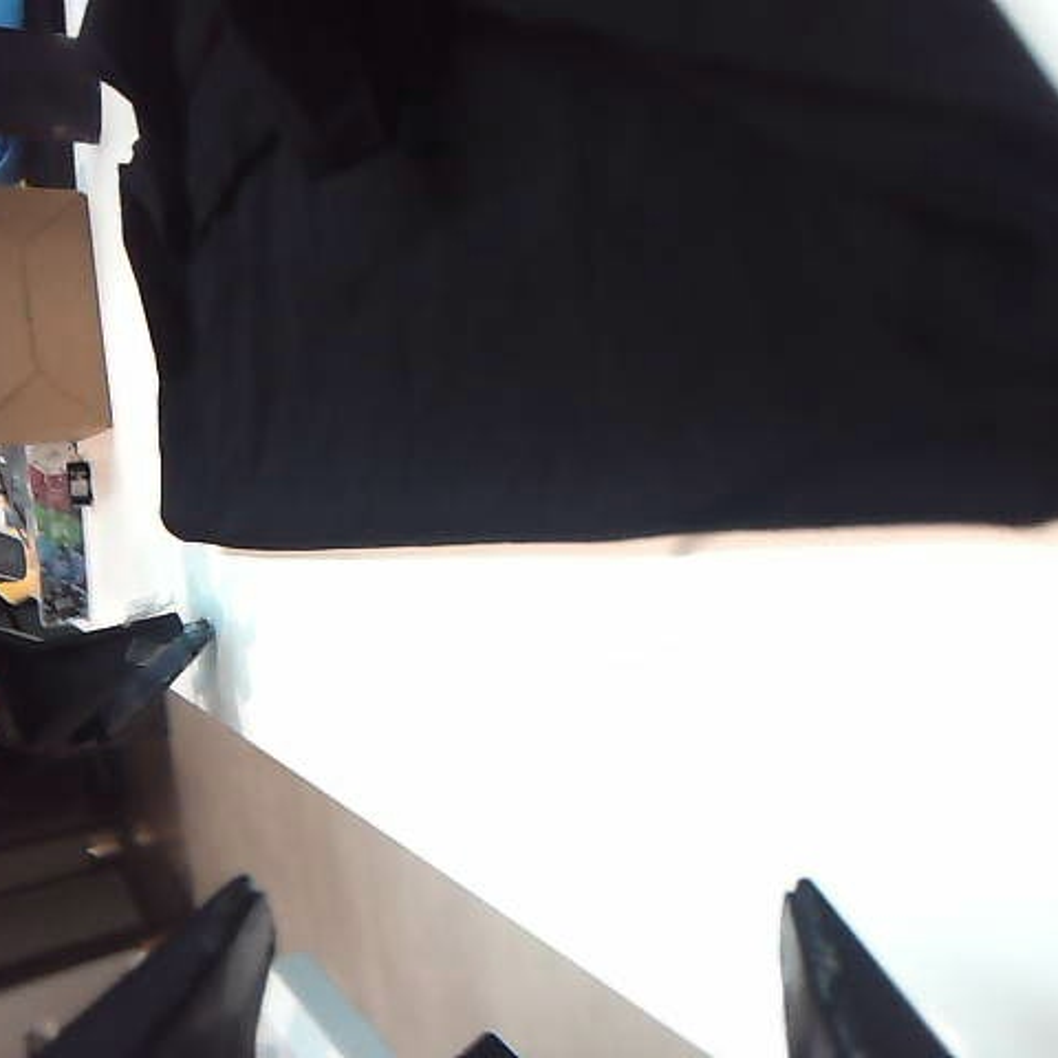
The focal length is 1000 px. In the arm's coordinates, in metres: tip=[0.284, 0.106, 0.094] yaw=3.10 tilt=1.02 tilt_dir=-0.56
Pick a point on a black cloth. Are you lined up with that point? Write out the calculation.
Black cloth: pixel (499, 270)
Spot straight below the gripper: (1005, 770)
Offset right in the picture ≈ -0.127 m
Offset up in the picture ≈ 0.079 m
Picture right, in the arm's axes = (cos(yaw), sin(yaw)) = (cos(3.10), sin(3.10)) = (-0.999, 0.042)
Picture up, in the arm's axes = (-sin(yaw), cos(yaw)) = (-0.042, -0.999)
Move = offset right × picture right + offset up × picture up = -0.127 × (-0.999, 0.042) + 0.079 × (-0.042, -0.999) = (0.124, -0.084) m
Target = tip + move = (0.284, 0.106) + (0.124, -0.084) = (0.408, 0.022) m
Distance to move = √(0.124² + (-0.084)²) = 0.150 m
Lined up (within 0.02 m)? 0.150 ≥ 0.02, so no
